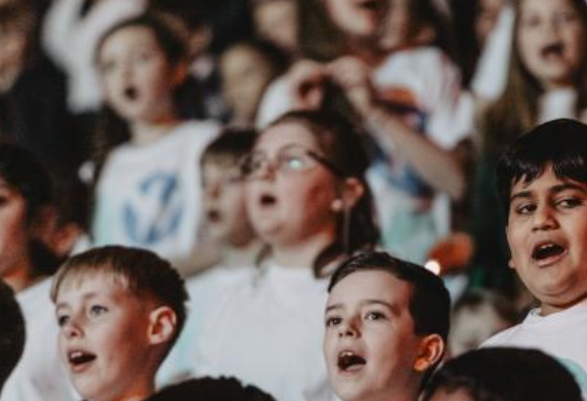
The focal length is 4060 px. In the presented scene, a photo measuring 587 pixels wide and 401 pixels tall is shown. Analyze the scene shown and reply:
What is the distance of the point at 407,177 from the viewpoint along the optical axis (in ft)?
40.9

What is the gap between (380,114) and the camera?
12.2 metres

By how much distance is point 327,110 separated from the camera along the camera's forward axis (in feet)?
36.1

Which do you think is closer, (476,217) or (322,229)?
(322,229)

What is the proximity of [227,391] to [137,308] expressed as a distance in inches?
69.9

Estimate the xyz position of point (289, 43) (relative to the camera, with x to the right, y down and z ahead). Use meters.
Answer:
(-0.02, -0.57, 14.87)

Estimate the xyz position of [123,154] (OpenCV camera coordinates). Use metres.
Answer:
(-0.55, -0.15, 13.16)

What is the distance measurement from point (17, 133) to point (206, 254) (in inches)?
110

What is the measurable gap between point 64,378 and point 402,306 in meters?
2.37

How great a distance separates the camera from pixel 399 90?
1286 centimetres

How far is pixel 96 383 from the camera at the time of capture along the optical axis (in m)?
9.12

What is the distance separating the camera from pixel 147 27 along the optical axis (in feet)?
44.1

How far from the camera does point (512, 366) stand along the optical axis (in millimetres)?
6424

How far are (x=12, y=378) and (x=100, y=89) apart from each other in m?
4.57

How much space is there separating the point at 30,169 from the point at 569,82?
1.65 m

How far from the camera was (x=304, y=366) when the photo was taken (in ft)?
33.0

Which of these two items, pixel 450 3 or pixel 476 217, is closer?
pixel 476 217

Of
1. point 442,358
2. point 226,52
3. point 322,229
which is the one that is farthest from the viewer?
point 226,52

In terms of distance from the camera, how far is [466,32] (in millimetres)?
15120

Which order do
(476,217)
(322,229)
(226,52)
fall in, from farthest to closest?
(226,52)
(476,217)
(322,229)

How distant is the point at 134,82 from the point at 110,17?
2844 mm

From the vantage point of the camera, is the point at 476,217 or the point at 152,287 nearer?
the point at 152,287

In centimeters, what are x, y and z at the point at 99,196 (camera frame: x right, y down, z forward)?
(-62, -1, 1298)
